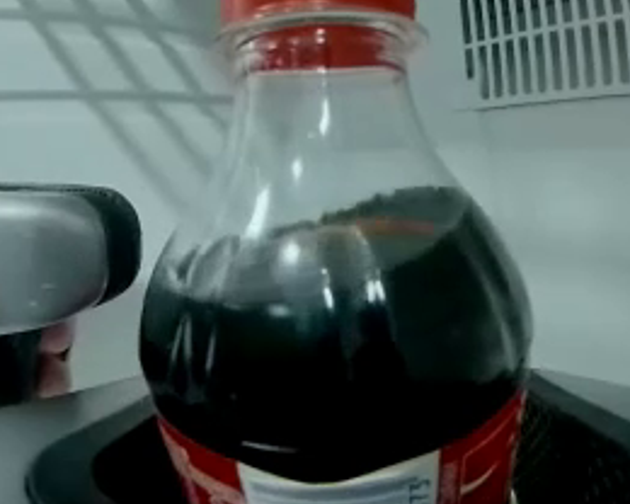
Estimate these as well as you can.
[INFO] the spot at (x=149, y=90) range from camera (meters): 0.179
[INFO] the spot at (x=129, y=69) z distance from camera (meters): 0.170
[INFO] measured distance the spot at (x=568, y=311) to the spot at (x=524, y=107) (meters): 0.082
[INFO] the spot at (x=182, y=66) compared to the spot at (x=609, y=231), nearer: spot at (x=609, y=231)
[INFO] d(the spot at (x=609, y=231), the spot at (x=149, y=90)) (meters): 0.223
